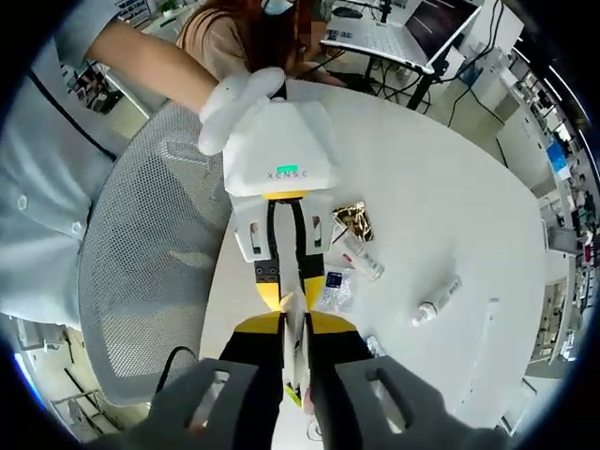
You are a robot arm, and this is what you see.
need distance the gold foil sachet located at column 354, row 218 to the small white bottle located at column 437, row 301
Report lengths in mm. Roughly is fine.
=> 194
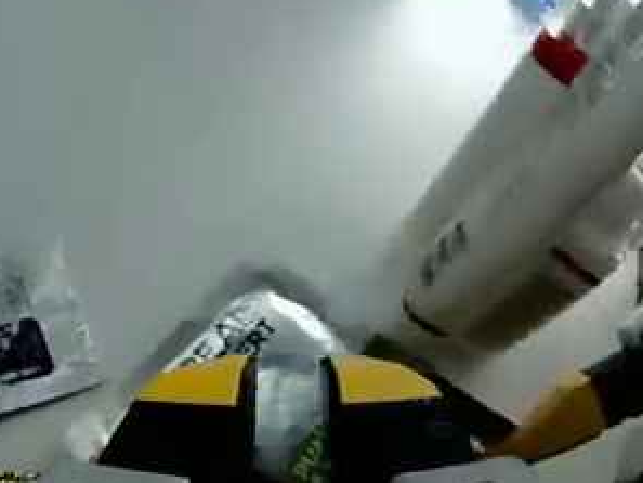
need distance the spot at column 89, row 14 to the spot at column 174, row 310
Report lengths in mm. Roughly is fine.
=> 221
